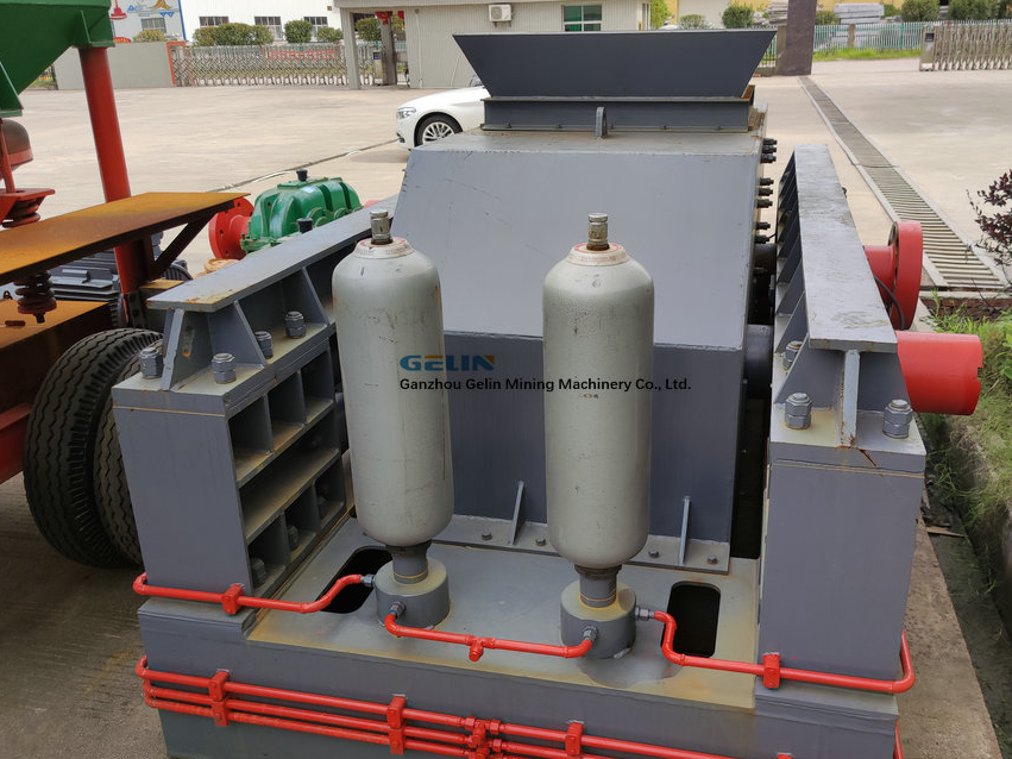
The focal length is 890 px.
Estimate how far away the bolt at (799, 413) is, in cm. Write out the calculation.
Endpoints: (798, 392), (798, 430)
True size ≈ 7.7 cm
Size in the image = 430 - 392 = 38 px
Depth = focal length · true size / size in the image = 890 · 7.7 / 38 = 180.3 cm
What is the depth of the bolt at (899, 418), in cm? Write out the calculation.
Endpoints: (897, 398), (897, 438)
True size ≈ 7.7 cm
Size in the image = 438 - 398 = 40 px
Depth = focal length · true size / size in the image = 890 · 7.7 / 40 = 171.3 cm
